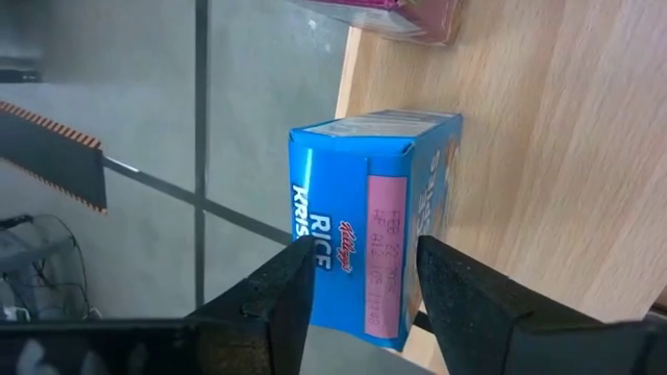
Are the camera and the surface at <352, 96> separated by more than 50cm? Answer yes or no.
no
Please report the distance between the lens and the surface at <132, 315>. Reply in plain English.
Looks like 244cm.
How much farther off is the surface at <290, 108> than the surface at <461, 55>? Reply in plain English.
I'd say 119cm.
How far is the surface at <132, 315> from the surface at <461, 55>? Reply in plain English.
Straight line: 290cm.
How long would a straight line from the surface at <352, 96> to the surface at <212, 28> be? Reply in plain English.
About 149cm apart.
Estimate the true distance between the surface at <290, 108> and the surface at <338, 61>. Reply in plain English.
It comes to 28cm.
